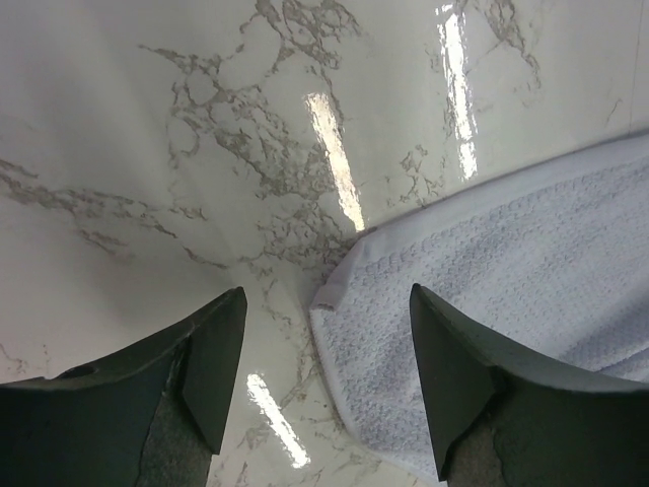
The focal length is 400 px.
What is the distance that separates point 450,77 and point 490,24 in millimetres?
24

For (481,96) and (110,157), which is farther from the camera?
(481,96)

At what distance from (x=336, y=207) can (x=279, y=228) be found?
0.078 feet

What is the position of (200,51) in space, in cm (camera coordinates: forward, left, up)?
(11.9, 3.9, 5.8)

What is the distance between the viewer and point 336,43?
13.1cm

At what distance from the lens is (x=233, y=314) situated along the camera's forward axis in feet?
0.424

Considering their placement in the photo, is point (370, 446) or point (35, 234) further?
point (370, 446)

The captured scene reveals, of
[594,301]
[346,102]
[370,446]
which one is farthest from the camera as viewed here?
[594,301]

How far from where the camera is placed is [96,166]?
0.121 meters

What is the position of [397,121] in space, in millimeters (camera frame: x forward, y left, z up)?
(150, -25, 47)

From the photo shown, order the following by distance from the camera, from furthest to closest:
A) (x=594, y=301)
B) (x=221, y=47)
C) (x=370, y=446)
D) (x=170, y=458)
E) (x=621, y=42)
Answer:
(x=594, y=301) > (x=370, y=446) > (x=621, y=42) > (x=221, y=47) > (x=170, y=458)

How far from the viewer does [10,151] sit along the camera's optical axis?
112mm

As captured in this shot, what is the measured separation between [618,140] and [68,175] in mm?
239

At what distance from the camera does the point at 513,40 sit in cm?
15.4

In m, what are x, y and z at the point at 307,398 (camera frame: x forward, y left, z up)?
(0.194, 0.011, -0.075)

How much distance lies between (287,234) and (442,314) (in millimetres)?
67

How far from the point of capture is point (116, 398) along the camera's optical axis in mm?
61

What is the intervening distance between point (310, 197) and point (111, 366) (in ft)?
0.303

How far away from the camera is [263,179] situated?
14.1 cm

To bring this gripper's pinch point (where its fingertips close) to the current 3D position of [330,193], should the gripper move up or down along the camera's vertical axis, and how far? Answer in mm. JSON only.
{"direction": "up", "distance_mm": 39}

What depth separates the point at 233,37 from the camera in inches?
4.73

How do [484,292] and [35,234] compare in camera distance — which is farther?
[484,292]

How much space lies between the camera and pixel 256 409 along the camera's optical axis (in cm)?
18.5

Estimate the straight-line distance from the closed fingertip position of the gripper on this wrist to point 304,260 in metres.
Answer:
0.019

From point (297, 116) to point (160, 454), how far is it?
4.19 inches

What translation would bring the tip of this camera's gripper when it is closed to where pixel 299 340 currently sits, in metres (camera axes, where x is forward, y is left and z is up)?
(0.028, 0.012, -0.024)

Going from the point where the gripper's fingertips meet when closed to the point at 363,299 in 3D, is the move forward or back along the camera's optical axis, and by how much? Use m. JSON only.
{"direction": "forward", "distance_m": 0.031}
